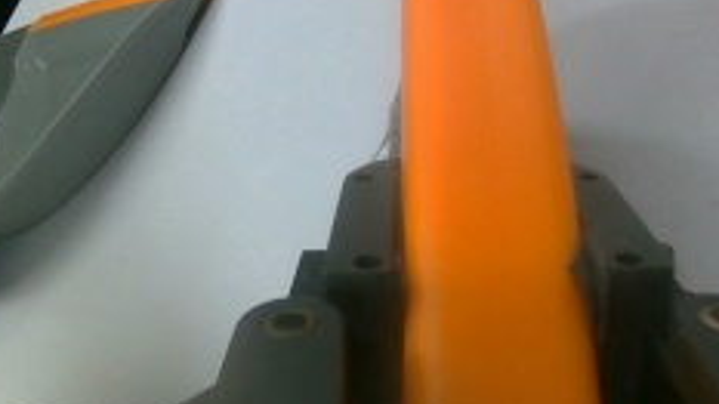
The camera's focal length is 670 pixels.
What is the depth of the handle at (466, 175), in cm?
8.9
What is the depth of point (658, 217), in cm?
12.5
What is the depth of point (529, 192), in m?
0.085
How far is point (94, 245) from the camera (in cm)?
24.5
